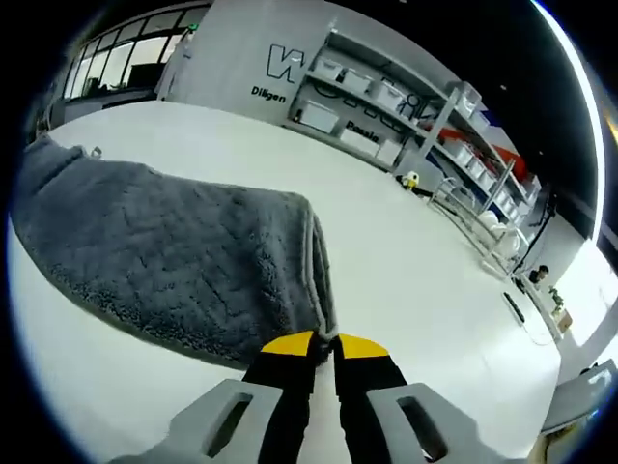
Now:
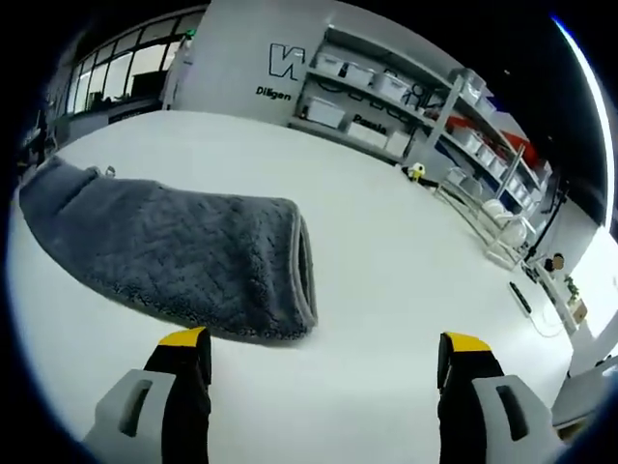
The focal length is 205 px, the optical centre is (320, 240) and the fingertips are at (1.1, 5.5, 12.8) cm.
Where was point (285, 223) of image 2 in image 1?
[296, 221]
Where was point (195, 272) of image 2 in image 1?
[189, 277]
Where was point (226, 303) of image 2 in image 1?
[231, 322]
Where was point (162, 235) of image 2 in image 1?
[149, 227]
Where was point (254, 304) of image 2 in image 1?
[271, 326]
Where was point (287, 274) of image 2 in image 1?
[301, 286]
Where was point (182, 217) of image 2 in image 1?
[173, 206]
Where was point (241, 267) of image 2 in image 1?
[252, 275]
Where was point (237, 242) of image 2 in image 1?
[242, 241]
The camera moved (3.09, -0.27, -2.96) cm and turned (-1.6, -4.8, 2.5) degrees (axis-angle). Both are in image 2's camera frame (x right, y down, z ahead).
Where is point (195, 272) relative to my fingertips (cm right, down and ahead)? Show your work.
In image 1: (189, 277)
Lens distortion: too large to triangulate
Depth ≈ 14.7 cm
Right of the camera ≈ -10.5 cm
Down from the camera ≈ 2.6 cm
Offset = (right, down, depth) - fingertips = (-10.5, 2.6, 14.7) - (1.1, 5.5, 12.8) = (-11.6, -2.9, 1.9) cm
Would the fingertips close on that exact spot? no
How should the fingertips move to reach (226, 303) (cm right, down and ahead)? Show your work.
In image 1: (231, 322)
Lens distortion: too large to triangulate
Depth ≈ 13.7 cm
Right of the camera ≈ -7.1 cm
Down from the camera ≈ 4.7 cm
Offset = (right, down, depth) - fingertips = (-7.1, 4.7, 13.7) - (1.1, 5.5, 12.8) = (-8.2, -0.8, 0.9) cm
Would the fingertips close on that exact spot? no
